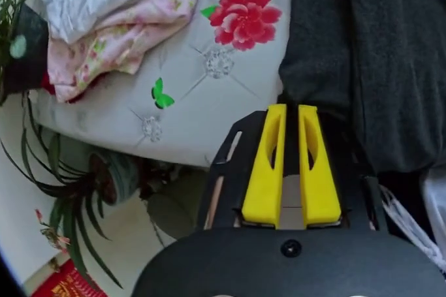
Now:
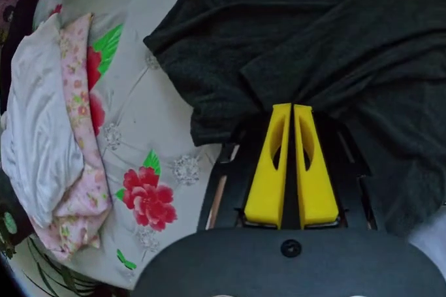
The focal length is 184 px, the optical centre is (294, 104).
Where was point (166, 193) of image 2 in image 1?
[272, 14]
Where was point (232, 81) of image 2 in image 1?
out of view
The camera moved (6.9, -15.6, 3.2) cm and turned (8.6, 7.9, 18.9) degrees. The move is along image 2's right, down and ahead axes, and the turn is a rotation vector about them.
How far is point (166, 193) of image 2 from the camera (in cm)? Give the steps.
In image 1: (272, 14)
Lens distortion: too large to triangulate
Depth ≈ 16.4 cm
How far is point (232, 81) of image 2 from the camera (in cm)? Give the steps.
In image 1: out of view, so can't triangulate
Depth ≈ 16.7 cm
